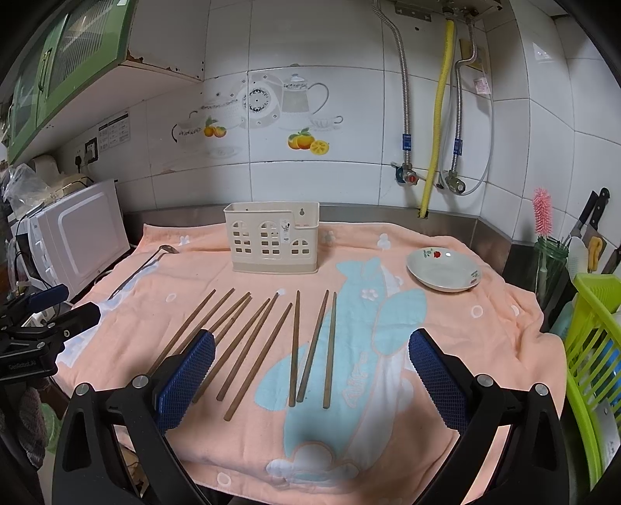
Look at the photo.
- less depth (pixel column 120, row 278 vs pixel column 220, row 404): pixel column 220, row 404
- less depth (pixel column 113, row 256 vs pixel column 325, row 303): pixel column 325, row 303
- less depth (pixel column 415, row 347 vs pixel column 368, row 216): pixel column 415, row 347
- lens-to-pixel column 400, row 174 distance (mm): 533
- line length pixel column 400, row 174 to pixel column 120, row 278 (mm): 753
